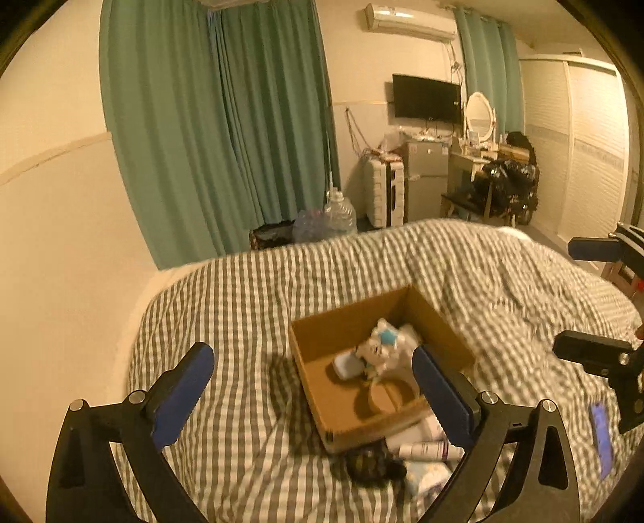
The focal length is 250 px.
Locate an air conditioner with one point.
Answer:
(410, 20)

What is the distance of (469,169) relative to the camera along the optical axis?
5.531ft

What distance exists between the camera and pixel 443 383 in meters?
0.077

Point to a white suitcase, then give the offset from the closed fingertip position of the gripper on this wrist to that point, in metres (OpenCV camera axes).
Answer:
[384,193], offset (0.563, -0.687, 1.687)

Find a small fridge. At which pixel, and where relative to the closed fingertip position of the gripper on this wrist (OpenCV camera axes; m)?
(426, 177), offset (0.935, -0.849, 1.639)

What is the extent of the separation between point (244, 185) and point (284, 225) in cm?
54.1

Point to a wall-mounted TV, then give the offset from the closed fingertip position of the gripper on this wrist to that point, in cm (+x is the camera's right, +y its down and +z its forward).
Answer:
(426, 96), offset (102.3, -165.1, 148.8)

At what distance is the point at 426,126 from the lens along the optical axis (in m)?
1.819

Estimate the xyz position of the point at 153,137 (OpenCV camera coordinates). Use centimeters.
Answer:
(-71.3, -62.2, 81.6)

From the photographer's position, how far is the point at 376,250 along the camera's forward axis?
0.552 meters

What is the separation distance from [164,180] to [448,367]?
1.228 meters

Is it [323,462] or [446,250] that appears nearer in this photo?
[323,462]

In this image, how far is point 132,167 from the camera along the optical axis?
70.0 centimetres

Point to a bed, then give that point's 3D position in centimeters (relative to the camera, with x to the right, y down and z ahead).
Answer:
(462,265), at (32.3, -2.4, 46.5)

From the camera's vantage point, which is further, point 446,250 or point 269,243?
point 269,243

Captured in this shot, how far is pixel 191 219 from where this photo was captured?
3.843ft

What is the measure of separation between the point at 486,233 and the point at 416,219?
5.239ft

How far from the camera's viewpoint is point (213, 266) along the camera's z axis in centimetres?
51.3

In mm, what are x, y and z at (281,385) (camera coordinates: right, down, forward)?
(-47, 167, 356)

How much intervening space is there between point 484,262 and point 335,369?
0.394 m

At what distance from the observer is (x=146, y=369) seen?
381mm

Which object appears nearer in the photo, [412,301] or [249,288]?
[412,301]
